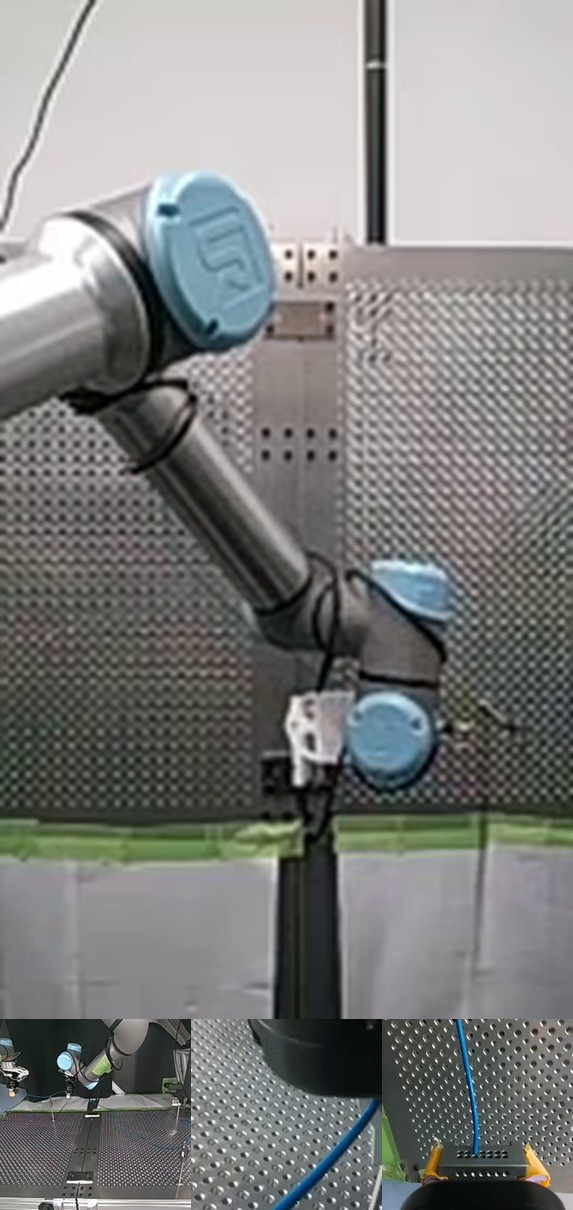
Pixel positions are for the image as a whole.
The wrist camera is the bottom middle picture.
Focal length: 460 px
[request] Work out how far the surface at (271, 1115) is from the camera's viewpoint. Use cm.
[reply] 47 centimetres or so.
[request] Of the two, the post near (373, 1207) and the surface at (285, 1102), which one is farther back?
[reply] The farther one is the surface at (285, 1102).
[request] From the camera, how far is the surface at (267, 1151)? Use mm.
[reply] Close to 416 millimetres.
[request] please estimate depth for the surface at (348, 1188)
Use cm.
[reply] The depth is 39 centimetres.
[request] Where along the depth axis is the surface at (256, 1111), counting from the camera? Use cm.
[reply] Roughly 47 centimetres from the viewpoint.
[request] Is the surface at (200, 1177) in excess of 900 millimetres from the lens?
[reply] No.
